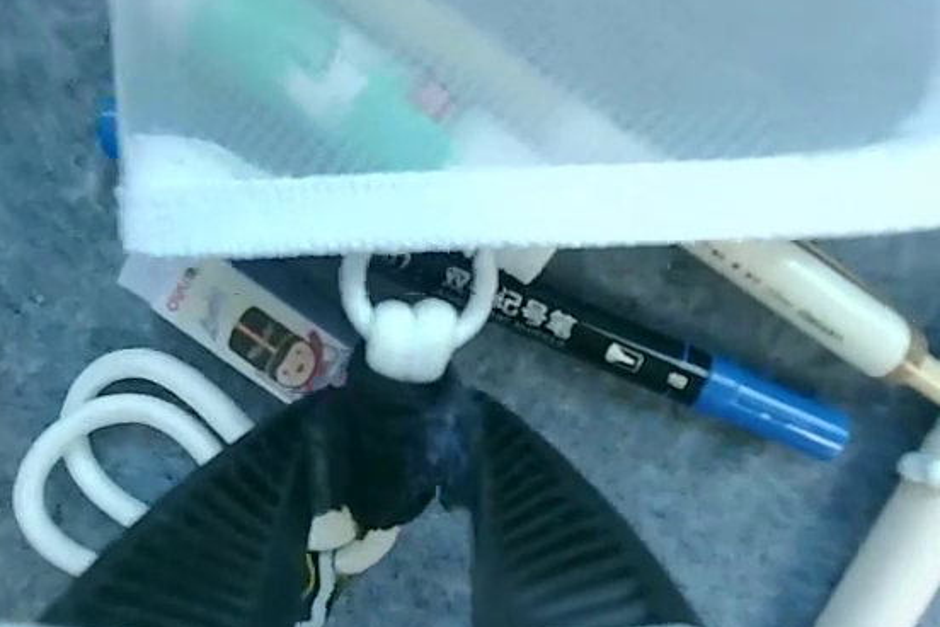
At full length, the blue cap at pixel 738,396 measures close to 2.5 cm.
From the look of it, the blue cap at pixel 738,396 is 12.8 cm from the camera.
